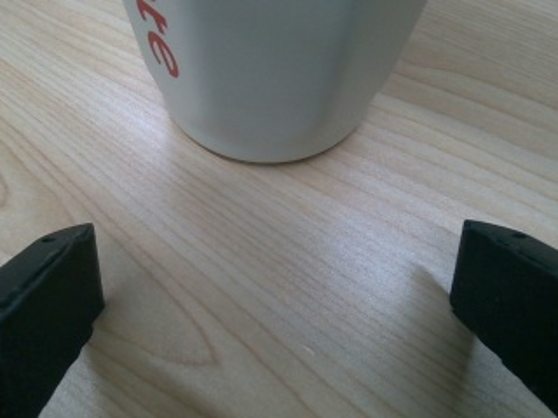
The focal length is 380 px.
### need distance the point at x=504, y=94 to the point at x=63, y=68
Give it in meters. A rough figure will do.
0.16

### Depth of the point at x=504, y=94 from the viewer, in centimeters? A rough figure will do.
14

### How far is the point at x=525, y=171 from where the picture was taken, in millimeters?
125

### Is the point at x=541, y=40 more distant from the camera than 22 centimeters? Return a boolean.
false

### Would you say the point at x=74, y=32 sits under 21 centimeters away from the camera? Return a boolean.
true

